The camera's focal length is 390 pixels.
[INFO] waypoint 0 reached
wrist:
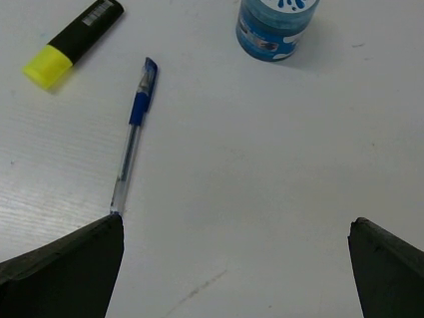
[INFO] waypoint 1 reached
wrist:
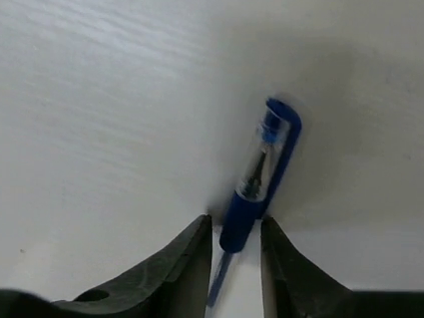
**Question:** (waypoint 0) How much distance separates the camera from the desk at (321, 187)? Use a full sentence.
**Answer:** Along the camera's viewing axis, the desk at (321, 187) is 34.3 cm out.

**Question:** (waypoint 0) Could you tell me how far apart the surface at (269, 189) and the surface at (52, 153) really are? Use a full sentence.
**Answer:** The distance separating the surface at (269, 189) and the surface at (52, 153) is roughly 18.4 cm.

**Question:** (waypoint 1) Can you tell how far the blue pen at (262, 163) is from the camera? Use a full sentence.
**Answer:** The estimated depth of the blue pen at (262, 163) from the camera is 12.0 cm.

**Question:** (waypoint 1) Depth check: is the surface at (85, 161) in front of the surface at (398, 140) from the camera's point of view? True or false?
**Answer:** false

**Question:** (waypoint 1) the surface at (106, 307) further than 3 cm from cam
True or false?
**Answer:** true

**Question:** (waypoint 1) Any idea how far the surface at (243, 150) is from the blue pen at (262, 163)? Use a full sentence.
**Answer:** The 3D distance between the surface at (243, 150) and the blue pen at (262, 163) comes to 0.8 cm.

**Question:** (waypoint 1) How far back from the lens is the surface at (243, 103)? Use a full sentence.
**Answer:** From the lens, the surface at (243, 103) is about 11.4 cm away.

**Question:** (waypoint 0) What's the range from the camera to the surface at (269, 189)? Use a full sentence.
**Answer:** Looking through the camera, the surface at (269, 189) is about 33.9 cm away.

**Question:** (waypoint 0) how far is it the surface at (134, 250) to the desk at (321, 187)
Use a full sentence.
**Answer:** A straight line from the surface at (134, 250) to the desk at (321, 187) would be 16.8 cm long.

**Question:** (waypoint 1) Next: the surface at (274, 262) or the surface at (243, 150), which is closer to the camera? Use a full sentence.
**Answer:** Of the surface at (243, 150) and the surface at (274, 262), the one nearer the lens is the surface at (274, 262).

